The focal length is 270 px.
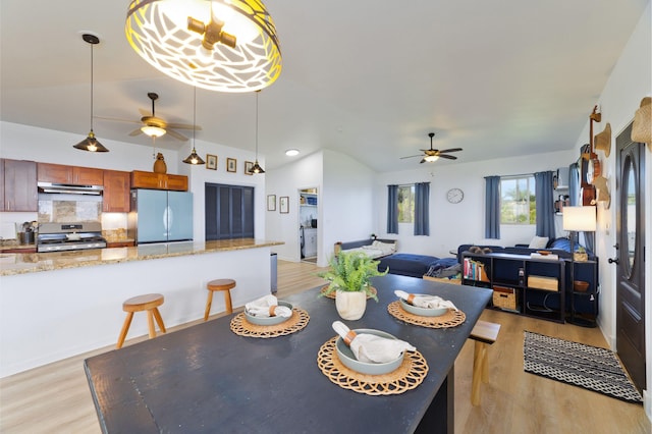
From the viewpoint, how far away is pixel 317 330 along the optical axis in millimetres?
1239

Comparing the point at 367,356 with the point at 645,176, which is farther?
the point at 645,176

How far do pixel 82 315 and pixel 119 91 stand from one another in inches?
103

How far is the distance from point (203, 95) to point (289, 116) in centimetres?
143

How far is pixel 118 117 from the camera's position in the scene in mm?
3947

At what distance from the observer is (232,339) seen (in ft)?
3.79

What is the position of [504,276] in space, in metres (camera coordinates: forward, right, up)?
(3.83, 2.52, -0.84)

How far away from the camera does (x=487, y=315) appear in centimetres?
352

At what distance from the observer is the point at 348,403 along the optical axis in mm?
754

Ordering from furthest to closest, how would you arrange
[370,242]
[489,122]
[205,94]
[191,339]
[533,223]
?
[370,242], [533,223], [489,122], [205,94], [191,339]

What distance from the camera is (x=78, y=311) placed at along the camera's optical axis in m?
2.51

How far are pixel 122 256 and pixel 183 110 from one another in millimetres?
2411

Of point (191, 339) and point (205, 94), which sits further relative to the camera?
point (205, 94)

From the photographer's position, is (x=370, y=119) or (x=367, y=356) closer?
(x=367, y=356)

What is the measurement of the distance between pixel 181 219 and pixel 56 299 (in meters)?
2.57

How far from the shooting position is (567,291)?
3359 mm

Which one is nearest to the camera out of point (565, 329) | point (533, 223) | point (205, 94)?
point (565, 329)

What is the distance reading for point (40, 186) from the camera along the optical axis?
3973mm

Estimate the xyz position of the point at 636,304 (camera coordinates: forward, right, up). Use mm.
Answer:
(2049, 2338, -657)

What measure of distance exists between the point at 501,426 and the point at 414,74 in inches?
128

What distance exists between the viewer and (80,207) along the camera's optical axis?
450 cm

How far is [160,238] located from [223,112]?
2385 millimetres

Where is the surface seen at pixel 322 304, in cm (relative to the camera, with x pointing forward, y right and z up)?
(159, -2, -51)
